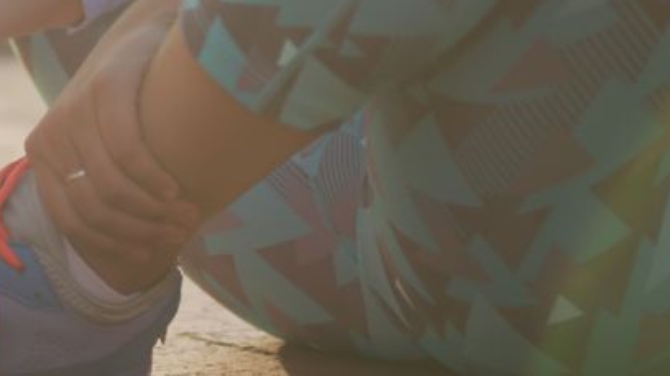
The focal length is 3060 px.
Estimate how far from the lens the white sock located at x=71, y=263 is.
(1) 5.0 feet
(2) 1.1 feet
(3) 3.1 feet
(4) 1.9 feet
1
